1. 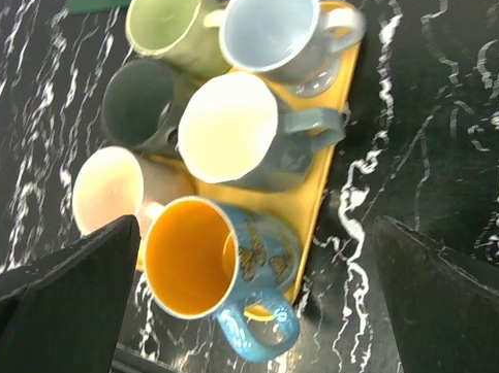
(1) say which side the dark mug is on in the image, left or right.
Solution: left
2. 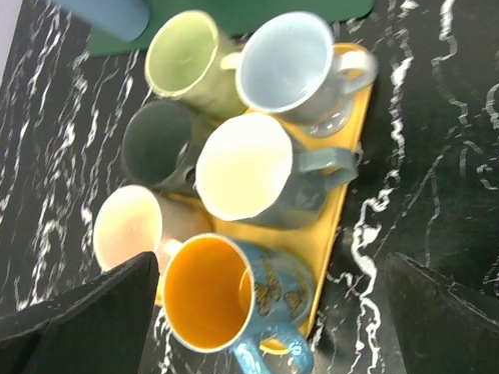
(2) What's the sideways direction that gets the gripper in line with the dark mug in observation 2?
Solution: left
